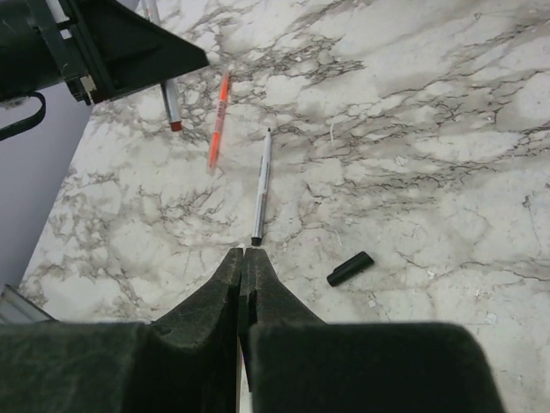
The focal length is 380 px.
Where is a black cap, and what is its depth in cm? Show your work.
Location: (351, 269)
Edge pixels: (328, 282), (370, 256)
Apparent size = sqrt((370 - 328)**2 + (282 - 256)**2) = 49 px
Real size ~ 4.1 cm
Depth = focal length * real size / apparent size = 380 * 4.1 / 49 = 31.8 cm
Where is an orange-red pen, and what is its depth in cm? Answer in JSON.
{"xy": [219, 118], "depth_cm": 48.2}
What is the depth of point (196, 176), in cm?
47.9
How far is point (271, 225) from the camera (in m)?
0.387
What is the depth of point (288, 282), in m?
0.352
